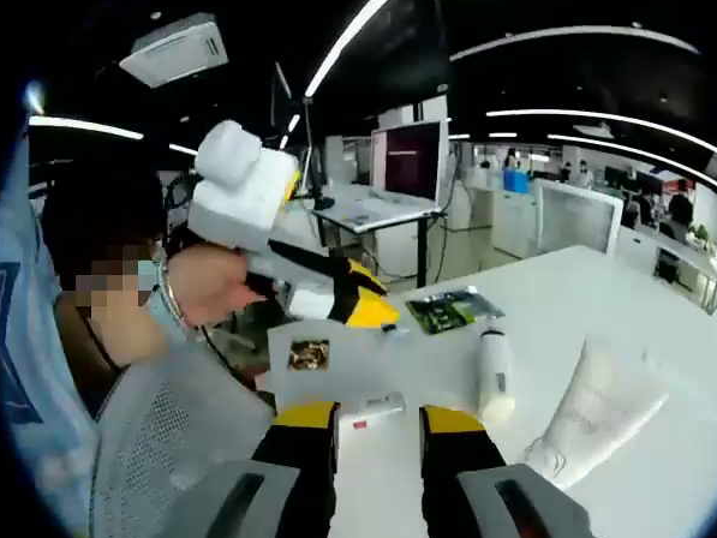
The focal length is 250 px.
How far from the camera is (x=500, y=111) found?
3602 mm

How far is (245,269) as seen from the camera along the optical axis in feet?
0.543

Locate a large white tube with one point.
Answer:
[592, 408]

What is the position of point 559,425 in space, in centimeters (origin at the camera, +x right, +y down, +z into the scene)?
(11.5, 8.9, 9.0)

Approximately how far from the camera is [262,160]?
146 millimetres

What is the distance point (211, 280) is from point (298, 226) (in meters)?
1.523

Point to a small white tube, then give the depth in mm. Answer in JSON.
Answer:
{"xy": [371, 410], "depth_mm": 239}

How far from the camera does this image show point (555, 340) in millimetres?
316

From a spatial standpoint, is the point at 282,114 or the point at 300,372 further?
the point at 282,114

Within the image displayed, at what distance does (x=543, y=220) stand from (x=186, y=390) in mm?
1388

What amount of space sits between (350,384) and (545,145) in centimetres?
585.0

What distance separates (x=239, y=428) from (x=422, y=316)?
33.8 cm

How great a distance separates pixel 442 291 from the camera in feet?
1.668

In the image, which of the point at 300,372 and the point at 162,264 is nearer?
the point at 162,264

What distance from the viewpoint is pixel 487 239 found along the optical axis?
318.6cm

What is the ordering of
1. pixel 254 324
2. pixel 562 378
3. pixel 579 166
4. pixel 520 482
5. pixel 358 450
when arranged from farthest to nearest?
pixel 579 166
pixel 254 324
pixel 562 378
pixel 358 450
pixel 520 482

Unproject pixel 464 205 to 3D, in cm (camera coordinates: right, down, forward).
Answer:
(147.4, -91.6, 330.0)

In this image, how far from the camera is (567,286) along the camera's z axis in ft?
1.544

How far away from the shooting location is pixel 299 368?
34.2 cm
